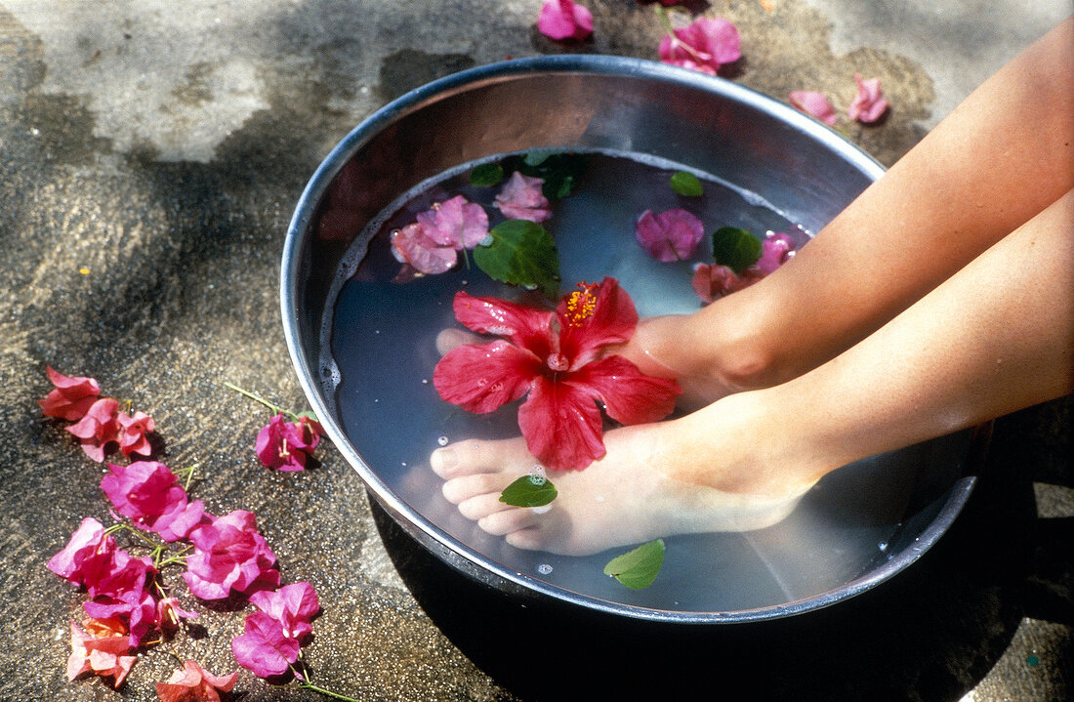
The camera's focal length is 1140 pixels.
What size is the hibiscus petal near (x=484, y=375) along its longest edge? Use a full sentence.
The length of the hibiscus petal near (x=484, y=375) is about 6.6 centimeters.

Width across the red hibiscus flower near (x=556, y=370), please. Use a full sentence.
The red hibiscus flower near (x=556, y=370) is roughly 13.9 centimeters across.

